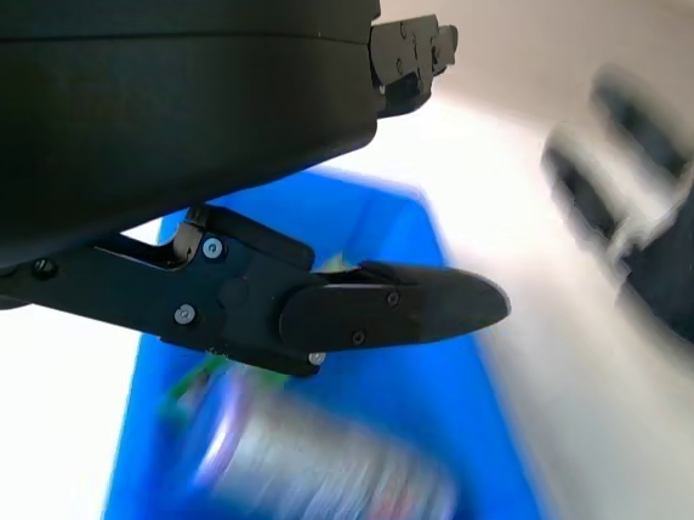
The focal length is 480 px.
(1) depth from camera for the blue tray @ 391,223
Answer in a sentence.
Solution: That's 33 cm.
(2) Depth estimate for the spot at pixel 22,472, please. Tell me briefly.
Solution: Looks like 20 cm.
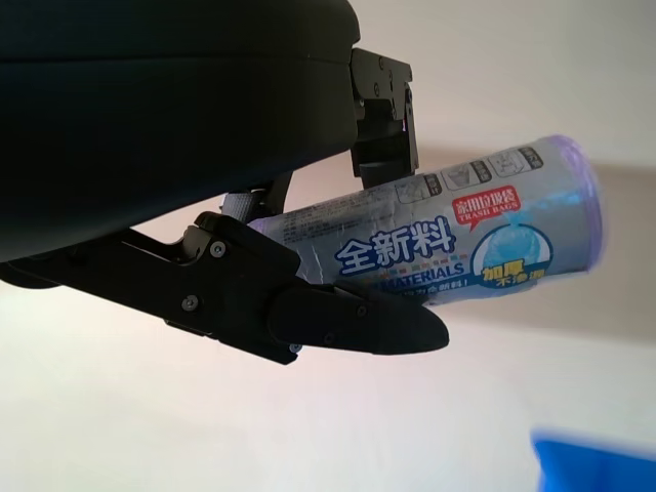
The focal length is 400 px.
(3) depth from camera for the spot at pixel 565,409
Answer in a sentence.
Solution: That's 39 cm.
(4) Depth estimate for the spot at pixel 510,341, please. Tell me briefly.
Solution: Looks like 39 cm.
